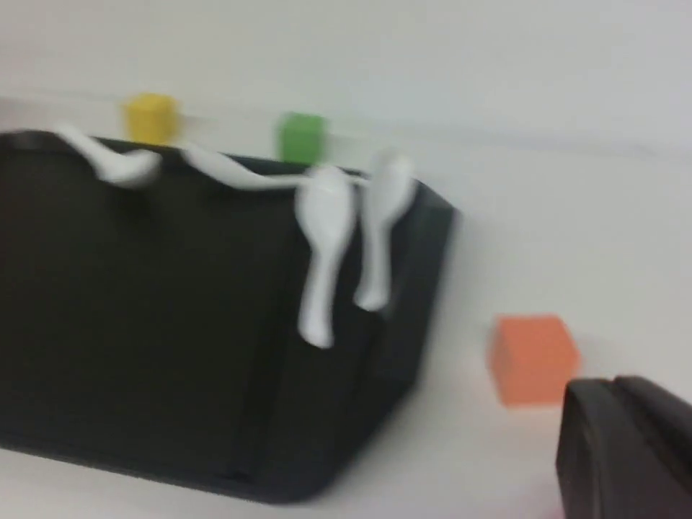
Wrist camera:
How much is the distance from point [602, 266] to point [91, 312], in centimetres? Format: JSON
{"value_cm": 33.7}
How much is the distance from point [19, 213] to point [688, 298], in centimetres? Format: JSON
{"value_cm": 47.1}
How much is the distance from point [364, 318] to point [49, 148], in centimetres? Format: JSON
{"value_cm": 34.1}
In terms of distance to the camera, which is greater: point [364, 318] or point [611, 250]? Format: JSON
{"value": "point [611, 250]"}
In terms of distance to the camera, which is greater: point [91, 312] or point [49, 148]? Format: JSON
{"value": "point [49, 148]"}
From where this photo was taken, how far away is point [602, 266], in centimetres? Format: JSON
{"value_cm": 45.4}
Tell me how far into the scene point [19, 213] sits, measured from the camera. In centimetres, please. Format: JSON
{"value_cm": 48.6}
